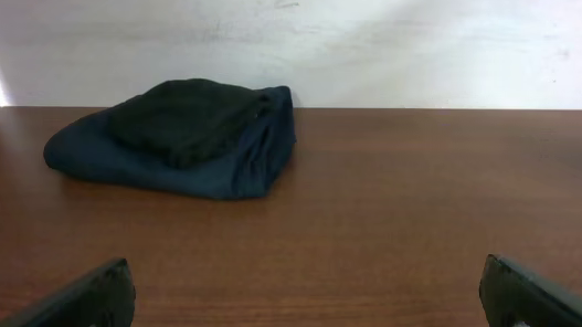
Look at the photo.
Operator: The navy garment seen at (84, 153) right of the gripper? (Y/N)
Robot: N
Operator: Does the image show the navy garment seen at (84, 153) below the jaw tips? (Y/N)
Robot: N
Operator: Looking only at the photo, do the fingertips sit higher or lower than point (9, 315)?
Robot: higher
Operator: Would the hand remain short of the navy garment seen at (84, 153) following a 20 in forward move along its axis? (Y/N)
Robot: N
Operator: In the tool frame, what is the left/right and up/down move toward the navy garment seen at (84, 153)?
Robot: 10.2 in to the left, 4.4 in down
